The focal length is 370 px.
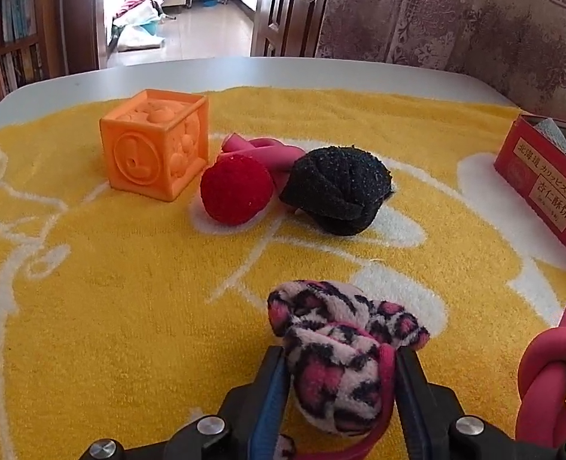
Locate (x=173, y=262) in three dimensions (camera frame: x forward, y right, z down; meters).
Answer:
(0.193, -0.060, 0.017)

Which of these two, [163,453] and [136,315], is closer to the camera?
[163,453]

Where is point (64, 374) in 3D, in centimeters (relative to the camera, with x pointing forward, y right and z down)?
(13.8, -10.3, 6.2)

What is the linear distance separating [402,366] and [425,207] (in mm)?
169

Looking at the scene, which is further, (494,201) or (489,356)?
(494,201)

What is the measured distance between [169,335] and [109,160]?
0.427 feet

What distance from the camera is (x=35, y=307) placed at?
6.36 inches

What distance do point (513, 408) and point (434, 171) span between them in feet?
0.670

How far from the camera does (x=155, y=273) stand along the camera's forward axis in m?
0.186

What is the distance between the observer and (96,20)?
3.975ft

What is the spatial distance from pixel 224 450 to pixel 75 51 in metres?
1.679

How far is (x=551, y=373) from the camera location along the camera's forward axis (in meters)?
0.096

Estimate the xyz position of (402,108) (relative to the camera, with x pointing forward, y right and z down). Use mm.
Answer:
(372, 126, -135)

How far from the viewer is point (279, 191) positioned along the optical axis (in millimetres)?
232

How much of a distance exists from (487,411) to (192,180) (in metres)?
0.226

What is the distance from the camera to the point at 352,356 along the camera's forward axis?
0.347 ft

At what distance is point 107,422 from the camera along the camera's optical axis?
0.125 meters

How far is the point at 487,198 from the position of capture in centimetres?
26.7

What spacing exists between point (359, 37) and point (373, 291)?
765 millimetres

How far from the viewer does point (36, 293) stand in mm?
168

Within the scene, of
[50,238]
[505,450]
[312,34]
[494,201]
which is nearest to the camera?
[505,450]

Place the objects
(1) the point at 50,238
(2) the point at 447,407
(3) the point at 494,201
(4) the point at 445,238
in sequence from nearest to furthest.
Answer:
1. (2) the point at 447,407
2. (1) the point at 50,238
3. (4) the point at 445,238
4. (3) the point at 494,201
